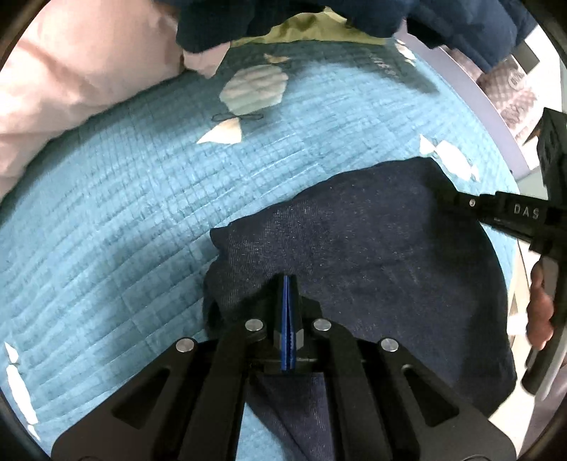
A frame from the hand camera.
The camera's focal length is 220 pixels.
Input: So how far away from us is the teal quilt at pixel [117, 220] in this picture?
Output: 12.7 cm
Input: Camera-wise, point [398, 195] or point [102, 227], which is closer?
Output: Point [102, 227]
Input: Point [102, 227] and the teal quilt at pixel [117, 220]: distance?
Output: 1.5 cm
